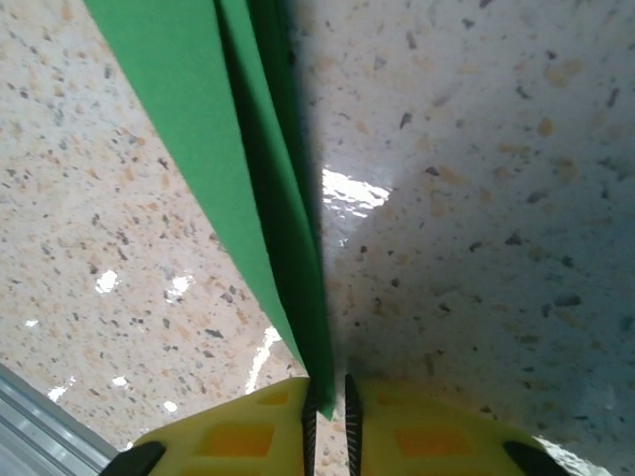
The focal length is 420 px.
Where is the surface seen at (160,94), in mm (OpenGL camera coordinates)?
(-30, 27, -80)

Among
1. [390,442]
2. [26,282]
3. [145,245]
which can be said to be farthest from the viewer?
[26,282]

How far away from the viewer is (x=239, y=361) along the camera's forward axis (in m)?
0.111

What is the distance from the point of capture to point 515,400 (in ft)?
0.249

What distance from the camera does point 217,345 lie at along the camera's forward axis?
11.2 cm

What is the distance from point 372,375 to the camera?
3.55 inches

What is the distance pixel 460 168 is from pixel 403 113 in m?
0.012

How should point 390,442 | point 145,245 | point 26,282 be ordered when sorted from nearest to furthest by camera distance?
point 390,442, point 145,245, point 26,282

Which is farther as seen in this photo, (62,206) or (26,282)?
(26,282)

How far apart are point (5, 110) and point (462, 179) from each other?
12.1 centimetres

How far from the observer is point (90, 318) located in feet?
0.460

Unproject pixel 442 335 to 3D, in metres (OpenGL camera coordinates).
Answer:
(0.023, -0.018, -0.078)

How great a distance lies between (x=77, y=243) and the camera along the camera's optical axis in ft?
0.410

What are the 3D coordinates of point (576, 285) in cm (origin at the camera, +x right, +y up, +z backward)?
(4.0, -0.7, -6.3)

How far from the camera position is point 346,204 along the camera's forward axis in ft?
0.251

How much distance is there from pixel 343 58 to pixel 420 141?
0.018 meters

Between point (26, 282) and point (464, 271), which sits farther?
point (26, 282)

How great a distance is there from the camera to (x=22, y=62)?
0.104 metres

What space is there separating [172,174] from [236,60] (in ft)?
0.115

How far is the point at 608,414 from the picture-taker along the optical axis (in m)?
0.069

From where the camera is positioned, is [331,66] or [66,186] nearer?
[331,66]

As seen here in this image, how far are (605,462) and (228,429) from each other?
0.066 meters
